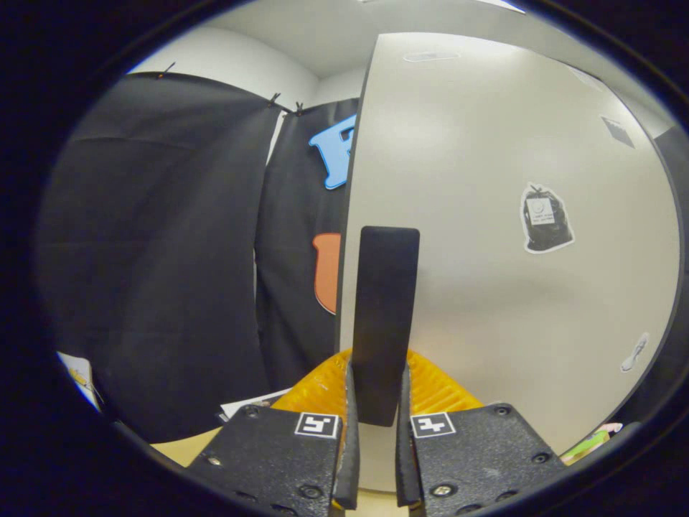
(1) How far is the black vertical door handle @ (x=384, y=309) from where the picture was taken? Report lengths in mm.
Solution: About 117 mm from the camera.
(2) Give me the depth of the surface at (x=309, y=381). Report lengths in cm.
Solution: Roughly 10 cm.
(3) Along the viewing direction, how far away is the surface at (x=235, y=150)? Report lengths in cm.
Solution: 77 cm from the camera.
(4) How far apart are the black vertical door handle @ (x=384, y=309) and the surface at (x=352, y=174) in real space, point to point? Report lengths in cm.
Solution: roughly 13 cm
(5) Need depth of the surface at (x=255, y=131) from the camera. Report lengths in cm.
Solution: That's 83 cm.
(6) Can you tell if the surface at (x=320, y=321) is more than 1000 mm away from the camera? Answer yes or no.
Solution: no
